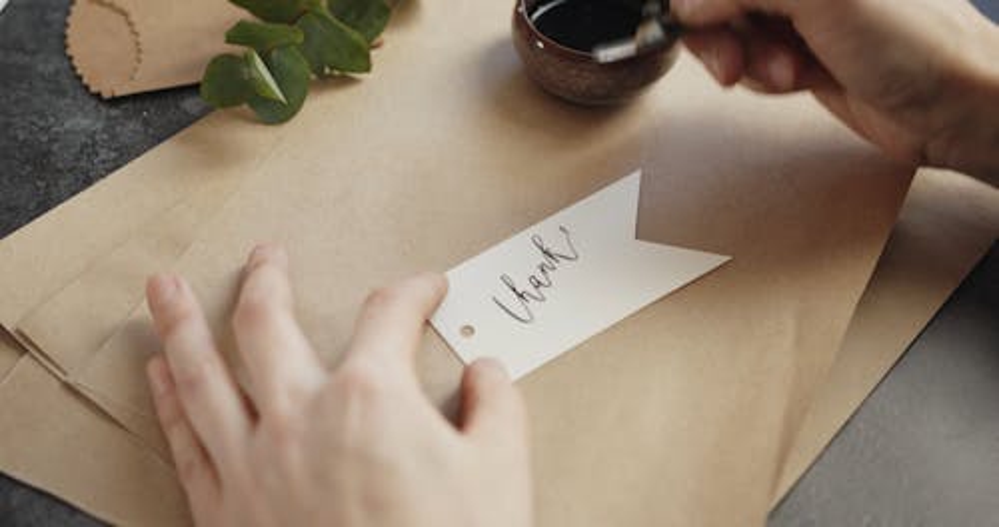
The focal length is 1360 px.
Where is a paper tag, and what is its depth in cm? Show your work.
Position in the image: (562, 282)
Endpoints: (440, 334), (726, 256)
Apparent size = sqrt((726 - 440)^2 + (334 - 256)^2) = 296 px
Real size: about 8.9 cm
Depth = focal length * real size / apparent size = 1360 * 8.9 / 296 = 40.9 cm
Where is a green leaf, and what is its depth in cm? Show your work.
Position in the image: (286, 82)
Endpoints: (270, 122), (294, 46)
Apparent size = sqrt((294 - 270)^2 + (122 - 46)^2) = 80 px
Real size: about 2.5 cm
Depth = focal length * real size / apparent size = 1360 * 2.5 / 80 = 42.5 cm
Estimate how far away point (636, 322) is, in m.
0.404
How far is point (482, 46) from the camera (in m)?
0.463
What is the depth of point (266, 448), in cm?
34.7
